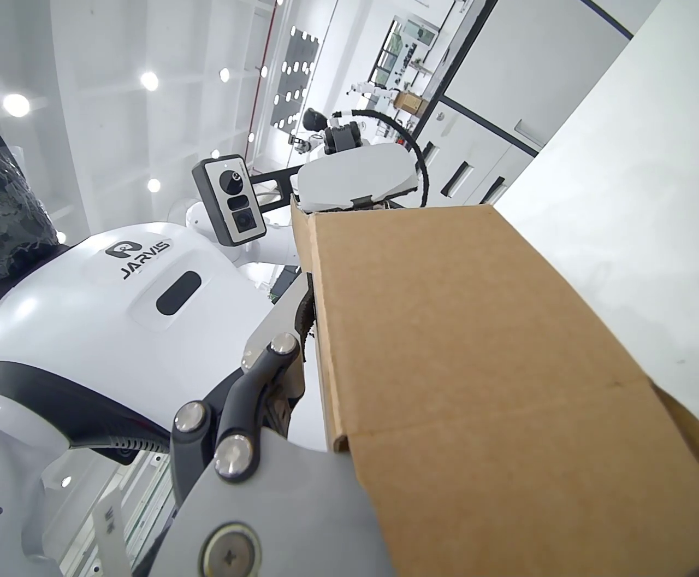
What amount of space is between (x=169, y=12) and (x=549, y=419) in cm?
551.5

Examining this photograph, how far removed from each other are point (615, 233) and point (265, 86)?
715.3 cm

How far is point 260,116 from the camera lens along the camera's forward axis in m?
6.010

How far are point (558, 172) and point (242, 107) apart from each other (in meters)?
6.653

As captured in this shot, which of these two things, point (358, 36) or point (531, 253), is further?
point (358, 36)

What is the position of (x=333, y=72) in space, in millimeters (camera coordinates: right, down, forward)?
(-138, -4602, 5676)

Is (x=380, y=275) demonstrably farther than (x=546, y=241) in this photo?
No

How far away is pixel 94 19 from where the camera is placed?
257.6cm

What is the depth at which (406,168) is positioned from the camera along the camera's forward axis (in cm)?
13.5

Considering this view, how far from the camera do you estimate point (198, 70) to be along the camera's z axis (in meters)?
4.180

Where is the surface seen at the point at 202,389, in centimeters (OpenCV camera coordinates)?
(-15.0, 12.0, 28.5)

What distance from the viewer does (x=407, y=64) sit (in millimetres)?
5043

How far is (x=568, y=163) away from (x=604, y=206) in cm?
16.0

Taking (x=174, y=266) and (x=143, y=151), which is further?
(x=143, y=151)

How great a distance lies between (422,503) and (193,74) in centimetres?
583.3

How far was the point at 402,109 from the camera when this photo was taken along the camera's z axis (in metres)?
1.090

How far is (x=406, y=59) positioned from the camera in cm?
504.0

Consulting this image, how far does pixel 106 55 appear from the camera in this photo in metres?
2.885

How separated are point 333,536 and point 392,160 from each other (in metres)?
0.149

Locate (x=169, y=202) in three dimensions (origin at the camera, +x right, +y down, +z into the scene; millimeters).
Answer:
(-3129, -1417, 4758)

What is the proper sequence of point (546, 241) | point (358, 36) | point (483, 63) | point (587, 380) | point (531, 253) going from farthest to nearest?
point (358, 36)
point (483, 63)
point (546, 241)
point (531, 253)
point (587, 380)

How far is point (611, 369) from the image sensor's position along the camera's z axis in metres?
0.064

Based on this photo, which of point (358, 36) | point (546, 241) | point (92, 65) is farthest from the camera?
point (358, 36)
